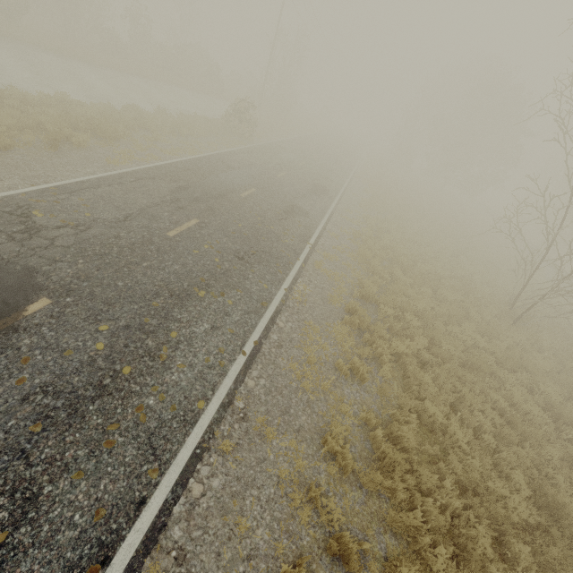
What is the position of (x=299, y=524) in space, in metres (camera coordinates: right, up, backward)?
(0.20, -3.61, -4.36)

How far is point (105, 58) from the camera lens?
80.6ft

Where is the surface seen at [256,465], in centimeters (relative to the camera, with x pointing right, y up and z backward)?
(-50, -297, -476)

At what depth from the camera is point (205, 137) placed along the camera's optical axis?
18.3 metres

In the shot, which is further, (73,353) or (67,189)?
(67,189)

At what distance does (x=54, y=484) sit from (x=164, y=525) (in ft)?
4.77

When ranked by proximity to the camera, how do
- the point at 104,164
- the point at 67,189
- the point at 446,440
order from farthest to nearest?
the point at 104,164 → the point at 67,189 → the point at 446,440

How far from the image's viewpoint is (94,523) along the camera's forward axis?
3.42 meters

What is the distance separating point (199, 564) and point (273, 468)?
1.55m

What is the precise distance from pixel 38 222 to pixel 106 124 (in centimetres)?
770

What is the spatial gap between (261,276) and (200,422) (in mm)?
4634

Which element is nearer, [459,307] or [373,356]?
[373,356]

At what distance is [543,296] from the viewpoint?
12.7 meters

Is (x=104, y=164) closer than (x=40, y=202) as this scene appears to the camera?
No

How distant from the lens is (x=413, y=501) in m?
5.23

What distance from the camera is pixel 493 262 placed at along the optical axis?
21.0 metres

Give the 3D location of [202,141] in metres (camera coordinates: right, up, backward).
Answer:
(-5.11, 8.89, -17.50)

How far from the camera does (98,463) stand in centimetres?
384

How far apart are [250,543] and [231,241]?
7461 mm

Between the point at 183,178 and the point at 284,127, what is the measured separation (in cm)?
2346

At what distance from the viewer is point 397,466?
5.23 meters

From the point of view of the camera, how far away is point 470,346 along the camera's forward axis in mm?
10711

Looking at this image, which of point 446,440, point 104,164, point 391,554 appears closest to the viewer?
point 391,554
